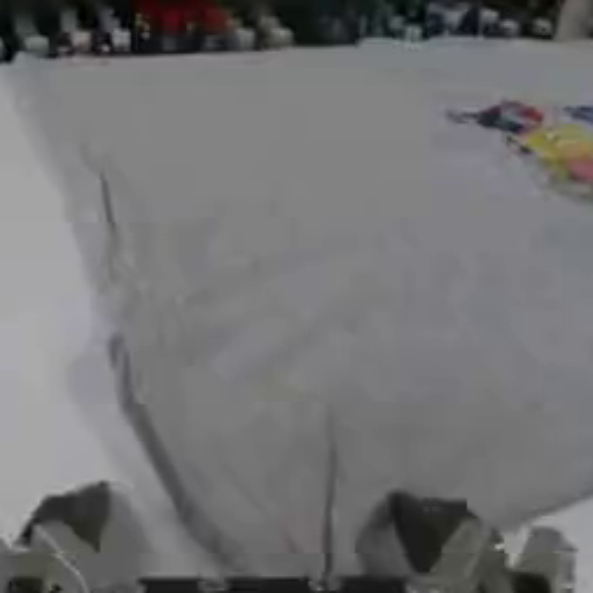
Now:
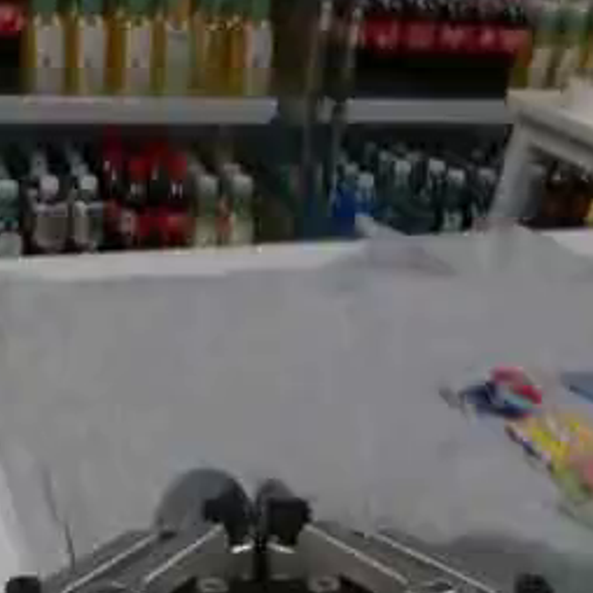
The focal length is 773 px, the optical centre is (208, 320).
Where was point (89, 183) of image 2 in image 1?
[122, 37]
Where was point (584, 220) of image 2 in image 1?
out of view
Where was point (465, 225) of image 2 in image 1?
hidden
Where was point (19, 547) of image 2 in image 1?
[62, 301]
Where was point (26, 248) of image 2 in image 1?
hidden
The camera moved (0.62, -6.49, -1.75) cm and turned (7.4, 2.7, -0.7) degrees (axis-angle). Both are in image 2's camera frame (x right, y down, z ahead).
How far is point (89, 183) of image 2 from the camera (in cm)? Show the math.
Same point in image 1: (122, 37)
Lens distortion: small
With the camera's turn undone = (122, 37) rotated by (-7.4, -2.7, 0.7) degrees = (92, 143)
Parallax in y = 143 - 183 = -40 px
Pixels from centre = 143 - 320 = -177 px
Depth = (focal length * move down - pixels from centre * move ahead) / parallax = (773 * (-6.49) - (-177) * (-1.75)) / (-40) = (-5016.77 - 309.75) / (-40) = -5326.52 / (-40) = 133.2 cm
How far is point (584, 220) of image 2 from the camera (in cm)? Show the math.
Same point in image 1: out of view, so can't triangulate
Depth by eye: about 174.5 cm
